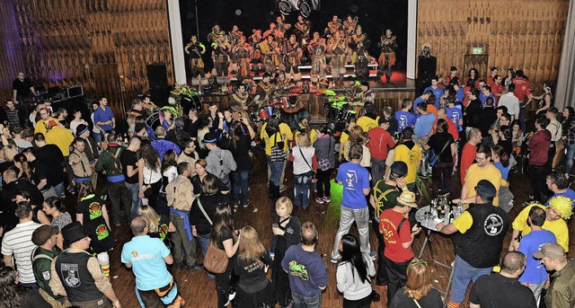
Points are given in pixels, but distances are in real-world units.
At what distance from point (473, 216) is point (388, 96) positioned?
29.5ft

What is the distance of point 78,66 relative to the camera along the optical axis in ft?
48.5

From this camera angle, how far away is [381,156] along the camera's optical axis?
7234mm

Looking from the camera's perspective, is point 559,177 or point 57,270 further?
point 559,177

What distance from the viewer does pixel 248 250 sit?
13.2 ft

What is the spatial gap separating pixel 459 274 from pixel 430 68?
8.42 m

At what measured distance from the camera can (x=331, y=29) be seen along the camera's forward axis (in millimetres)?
15438

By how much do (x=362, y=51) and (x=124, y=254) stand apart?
11.2 m

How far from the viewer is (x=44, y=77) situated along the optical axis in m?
14.9

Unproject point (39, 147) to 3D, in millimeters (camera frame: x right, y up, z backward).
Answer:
(-3565, 90, -6922)

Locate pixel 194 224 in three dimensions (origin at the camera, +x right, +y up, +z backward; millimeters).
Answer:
(-1030, -776, -5340)

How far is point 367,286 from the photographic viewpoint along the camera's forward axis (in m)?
4.04

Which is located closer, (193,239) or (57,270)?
(57,270)

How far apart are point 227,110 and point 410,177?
3.27m

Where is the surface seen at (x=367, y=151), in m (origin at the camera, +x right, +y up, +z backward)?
(1.12, 0.04, -6.80)

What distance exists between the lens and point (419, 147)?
637cm

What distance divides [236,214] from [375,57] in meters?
10.4

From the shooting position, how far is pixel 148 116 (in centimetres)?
989

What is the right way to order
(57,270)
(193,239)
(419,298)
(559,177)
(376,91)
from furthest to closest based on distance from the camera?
1. (376,91)
2. (193,239)
3. (559,177)
4. (57,270)
5. (419,298)

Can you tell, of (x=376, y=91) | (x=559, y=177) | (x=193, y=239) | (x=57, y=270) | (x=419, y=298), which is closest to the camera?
(x=419, y=298)

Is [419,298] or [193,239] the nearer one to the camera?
[419,298]

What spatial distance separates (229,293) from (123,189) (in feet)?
10.1

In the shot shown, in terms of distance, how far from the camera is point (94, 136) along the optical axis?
10.2m
